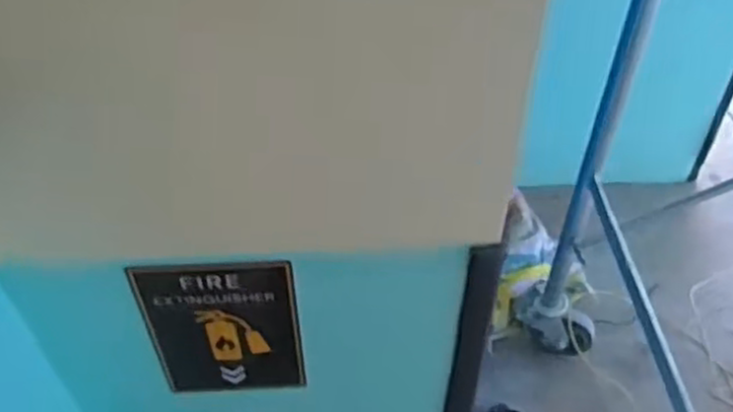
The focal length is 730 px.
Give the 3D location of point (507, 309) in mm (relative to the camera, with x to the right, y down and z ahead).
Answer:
(324, 236, 1662)

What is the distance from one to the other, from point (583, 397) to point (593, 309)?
0.686 feet

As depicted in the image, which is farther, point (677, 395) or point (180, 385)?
point (677, 395)

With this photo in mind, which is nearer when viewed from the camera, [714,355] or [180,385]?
[180,385]

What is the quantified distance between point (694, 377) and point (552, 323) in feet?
1.044

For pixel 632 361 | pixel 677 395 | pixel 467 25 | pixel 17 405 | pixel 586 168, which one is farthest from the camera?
pixel 632 361

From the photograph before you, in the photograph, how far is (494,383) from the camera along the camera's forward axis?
1.688 m

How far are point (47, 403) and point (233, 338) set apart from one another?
0.186 meters

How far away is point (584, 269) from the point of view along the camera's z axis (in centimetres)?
177.6

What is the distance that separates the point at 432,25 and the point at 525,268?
1228 millimetres

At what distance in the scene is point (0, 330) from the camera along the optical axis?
565 mm

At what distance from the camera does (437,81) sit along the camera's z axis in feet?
1.863

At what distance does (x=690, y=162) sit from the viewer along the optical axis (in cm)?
206.6

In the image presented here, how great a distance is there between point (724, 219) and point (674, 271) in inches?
8.46

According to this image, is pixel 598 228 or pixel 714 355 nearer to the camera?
pixel 598 228

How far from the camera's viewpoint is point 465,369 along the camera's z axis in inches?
26.26

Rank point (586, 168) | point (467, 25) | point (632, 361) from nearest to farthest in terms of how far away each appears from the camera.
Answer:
point (467, 25) < point (586, 168) < point (632, 361)

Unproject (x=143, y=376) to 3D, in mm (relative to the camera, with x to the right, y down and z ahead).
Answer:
(-239, 182, 774)

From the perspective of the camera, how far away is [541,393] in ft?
5.393

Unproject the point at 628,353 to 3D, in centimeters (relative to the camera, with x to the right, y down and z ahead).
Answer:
(58.0, 32.6, 160.7)

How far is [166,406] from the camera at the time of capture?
830 mm

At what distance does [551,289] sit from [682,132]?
0.702 meters

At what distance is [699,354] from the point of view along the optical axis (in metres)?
1.605
